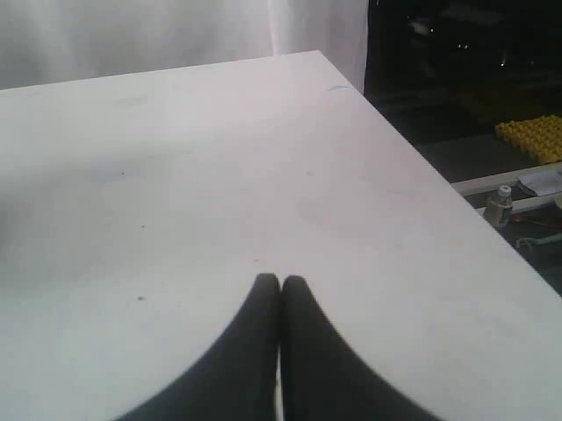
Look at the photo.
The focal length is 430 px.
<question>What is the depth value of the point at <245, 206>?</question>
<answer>40.1 cm</answer>
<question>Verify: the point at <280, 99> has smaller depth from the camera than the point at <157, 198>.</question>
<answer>no</answer>
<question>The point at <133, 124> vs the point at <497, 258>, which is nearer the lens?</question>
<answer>the point at <497, 258></answer>
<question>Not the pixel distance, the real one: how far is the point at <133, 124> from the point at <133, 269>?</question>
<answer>26.9 cm</answer>
